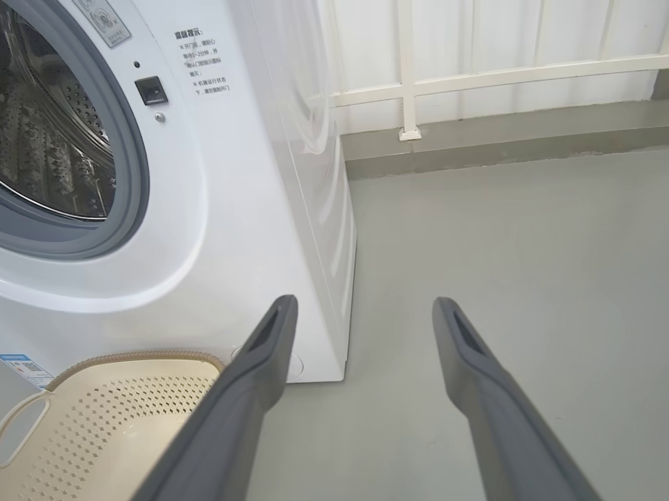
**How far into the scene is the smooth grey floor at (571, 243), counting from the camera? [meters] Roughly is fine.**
I'd estimate 0.67 meters.

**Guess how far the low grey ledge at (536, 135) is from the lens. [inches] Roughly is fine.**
Approximately 37 inches.

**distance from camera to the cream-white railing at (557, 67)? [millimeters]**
Depth: 919 millimeters.

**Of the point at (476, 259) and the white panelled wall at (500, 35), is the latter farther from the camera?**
Yes.

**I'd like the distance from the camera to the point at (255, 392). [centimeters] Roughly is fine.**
The camera is 7 centimeters from the point at (255, 392).

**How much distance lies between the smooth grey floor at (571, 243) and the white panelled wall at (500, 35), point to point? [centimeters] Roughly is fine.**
About 64 centimeters, straight-line.

